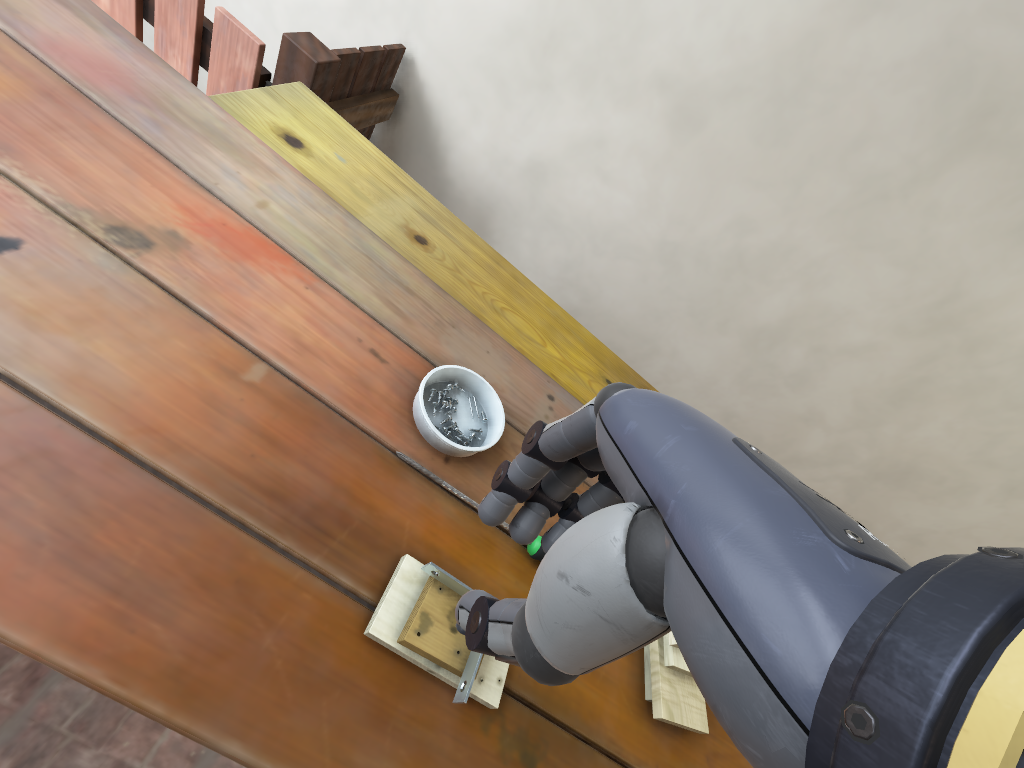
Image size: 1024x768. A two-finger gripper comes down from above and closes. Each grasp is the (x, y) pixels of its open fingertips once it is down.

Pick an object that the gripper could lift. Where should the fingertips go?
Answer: [[403, 420], [465, 416]]

